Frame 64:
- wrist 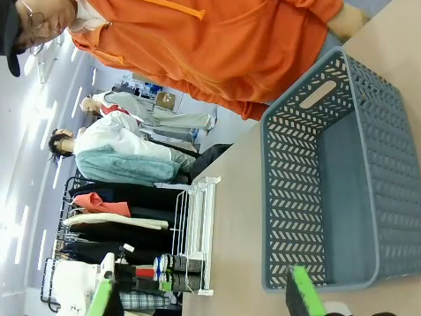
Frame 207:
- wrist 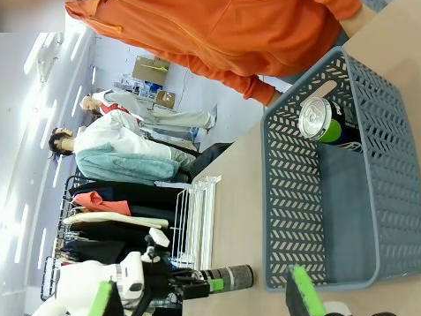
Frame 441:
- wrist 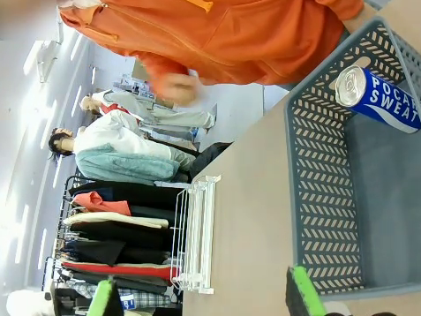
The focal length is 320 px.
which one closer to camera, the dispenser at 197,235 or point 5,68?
the dispenser at 197,235

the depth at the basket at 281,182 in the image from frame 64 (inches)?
~20.3 inches

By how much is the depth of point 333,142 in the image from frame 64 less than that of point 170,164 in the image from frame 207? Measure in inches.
59.3 inches

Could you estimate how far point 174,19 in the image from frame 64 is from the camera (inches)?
~22.9 inches

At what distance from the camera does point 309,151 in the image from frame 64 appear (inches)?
~22.3 inches

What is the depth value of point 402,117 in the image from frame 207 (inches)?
~15.4 inches

